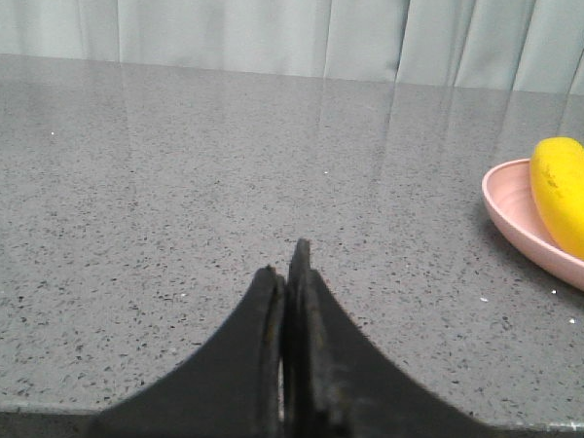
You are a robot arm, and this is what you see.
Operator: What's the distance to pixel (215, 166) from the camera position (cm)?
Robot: Depth: 39.7 centimetres.
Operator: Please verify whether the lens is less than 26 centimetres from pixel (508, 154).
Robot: Nope
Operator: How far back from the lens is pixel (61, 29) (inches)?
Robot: It's 28.0 inches away.
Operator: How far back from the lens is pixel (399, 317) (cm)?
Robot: 24.2 centimetres or so.
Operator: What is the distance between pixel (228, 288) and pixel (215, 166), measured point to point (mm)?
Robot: About 167 millimetres, straight-line.
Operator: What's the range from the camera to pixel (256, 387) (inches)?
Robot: Its depth is about 2.6 inches.
